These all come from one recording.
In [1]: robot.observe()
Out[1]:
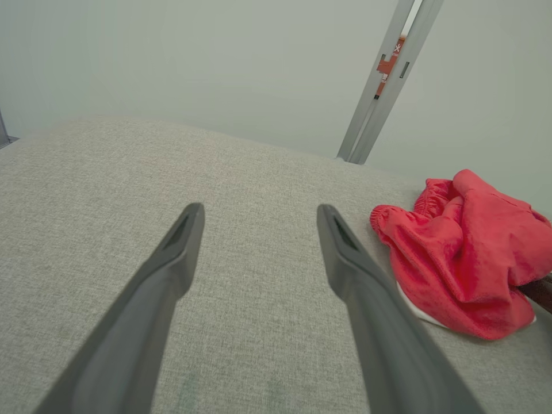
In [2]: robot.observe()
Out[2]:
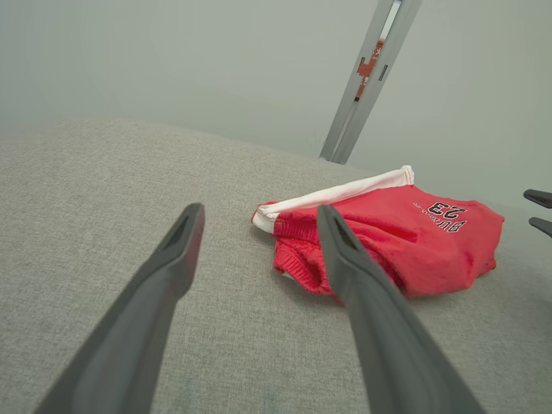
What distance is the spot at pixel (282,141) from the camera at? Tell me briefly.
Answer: 75.8 cm or so.
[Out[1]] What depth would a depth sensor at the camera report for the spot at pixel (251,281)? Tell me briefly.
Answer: Looks like 21.8 cm.
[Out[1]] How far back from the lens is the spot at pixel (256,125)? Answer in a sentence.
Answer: That's 72.6 cm.
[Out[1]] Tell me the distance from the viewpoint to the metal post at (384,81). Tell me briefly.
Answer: Somewhere near 65.8 cm.
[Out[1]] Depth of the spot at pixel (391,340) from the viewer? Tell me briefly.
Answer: Looks like 6.2 cm.
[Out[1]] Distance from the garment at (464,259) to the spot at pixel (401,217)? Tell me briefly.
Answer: 5.7 cm
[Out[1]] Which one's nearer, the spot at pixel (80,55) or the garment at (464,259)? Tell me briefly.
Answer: The garment at (464,259).
